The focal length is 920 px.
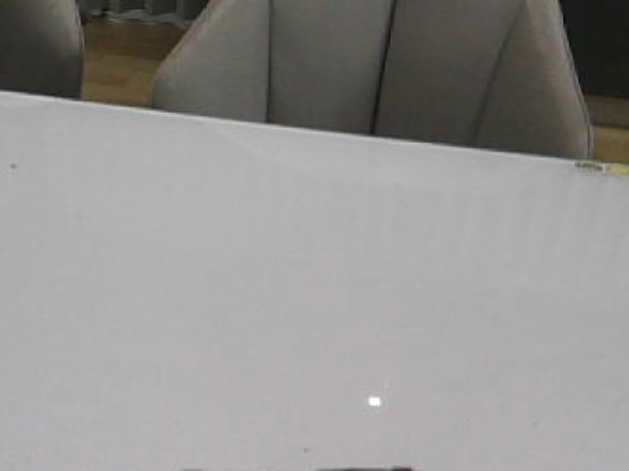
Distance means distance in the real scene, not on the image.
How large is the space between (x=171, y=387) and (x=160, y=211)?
0.775ft

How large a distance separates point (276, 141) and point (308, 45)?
20.1 centimetres

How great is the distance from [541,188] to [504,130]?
0.619ft

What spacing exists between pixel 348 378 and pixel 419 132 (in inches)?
22.06

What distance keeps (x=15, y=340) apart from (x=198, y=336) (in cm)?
10.9

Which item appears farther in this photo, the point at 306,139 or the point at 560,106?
the point at 560,106

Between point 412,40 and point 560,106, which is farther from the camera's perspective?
point 412,40

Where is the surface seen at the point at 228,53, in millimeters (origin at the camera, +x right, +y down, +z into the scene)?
(-95, -199, 1024)

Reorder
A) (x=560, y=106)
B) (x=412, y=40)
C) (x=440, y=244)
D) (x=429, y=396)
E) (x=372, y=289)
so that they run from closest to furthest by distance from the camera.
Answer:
(x=429, y=396) < (x=372, y=289) < (x=440, y=244) < (x=560, y=106) < (x=412, y=40)

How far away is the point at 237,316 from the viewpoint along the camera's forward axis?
59.8 cm

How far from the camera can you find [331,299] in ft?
2.07

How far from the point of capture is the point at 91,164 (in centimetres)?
79.7

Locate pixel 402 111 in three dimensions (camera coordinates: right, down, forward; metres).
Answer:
(0.100, -0.140, 1.062)

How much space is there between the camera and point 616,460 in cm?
50.4

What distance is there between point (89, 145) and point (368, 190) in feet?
0.84

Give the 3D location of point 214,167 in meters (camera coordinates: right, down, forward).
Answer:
(-0.088, -0.059, 0.818)

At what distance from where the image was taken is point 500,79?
1.04m

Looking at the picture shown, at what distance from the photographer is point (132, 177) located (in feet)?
2.56

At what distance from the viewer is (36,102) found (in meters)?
0.92

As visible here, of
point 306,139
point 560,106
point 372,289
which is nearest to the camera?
point 372,289

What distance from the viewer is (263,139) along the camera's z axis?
89.0cm

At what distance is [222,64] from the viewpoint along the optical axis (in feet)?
3.35

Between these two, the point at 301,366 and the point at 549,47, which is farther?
the point at 549,47
